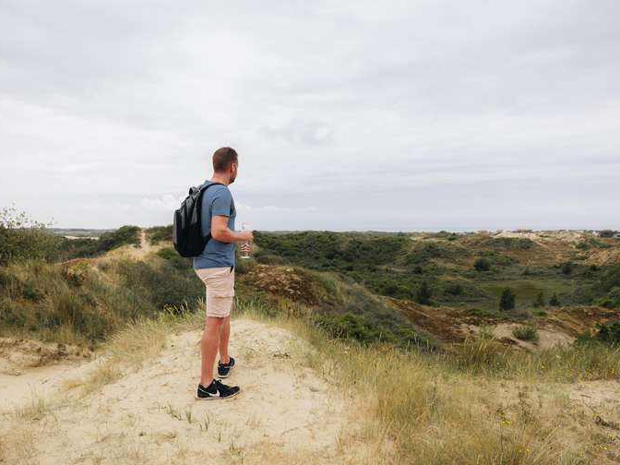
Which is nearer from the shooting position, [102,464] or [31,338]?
[102,464]

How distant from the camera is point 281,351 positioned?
481 cm

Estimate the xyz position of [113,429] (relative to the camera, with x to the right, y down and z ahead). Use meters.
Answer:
(-1.72, 1.73, 3.51)

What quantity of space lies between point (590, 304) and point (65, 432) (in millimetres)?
26124

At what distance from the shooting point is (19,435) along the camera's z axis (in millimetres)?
3492

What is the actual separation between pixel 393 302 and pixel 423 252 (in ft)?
105

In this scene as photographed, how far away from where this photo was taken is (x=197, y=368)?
15.0 ft

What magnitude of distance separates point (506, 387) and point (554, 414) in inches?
35.3

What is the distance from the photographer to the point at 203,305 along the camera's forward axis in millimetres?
7444

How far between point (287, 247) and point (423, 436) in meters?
39.2

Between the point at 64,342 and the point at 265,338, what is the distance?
446 centimetres

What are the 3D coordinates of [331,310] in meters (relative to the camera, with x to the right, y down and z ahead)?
(0.75, 2.77, 14.57)

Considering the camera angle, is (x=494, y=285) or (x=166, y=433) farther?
(x=494, y=285)

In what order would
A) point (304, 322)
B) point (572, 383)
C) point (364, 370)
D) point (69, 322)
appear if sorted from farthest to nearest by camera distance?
point (69, 322) → point (304, 322) → point (572, 383) → point (364, 370)

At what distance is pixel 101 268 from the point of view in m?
12.0

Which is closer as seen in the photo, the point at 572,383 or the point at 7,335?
the point at 572,383

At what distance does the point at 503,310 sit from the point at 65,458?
78.2ft

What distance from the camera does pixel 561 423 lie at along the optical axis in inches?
151

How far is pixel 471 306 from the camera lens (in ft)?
81.9

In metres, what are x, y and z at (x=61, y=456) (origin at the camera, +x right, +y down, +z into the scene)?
(-1.98, 1.78, 3.18)

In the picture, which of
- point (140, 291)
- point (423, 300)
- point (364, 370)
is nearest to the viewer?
point (364, 370)

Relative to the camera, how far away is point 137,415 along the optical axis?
3.73 m

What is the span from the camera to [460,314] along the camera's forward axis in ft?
65.7
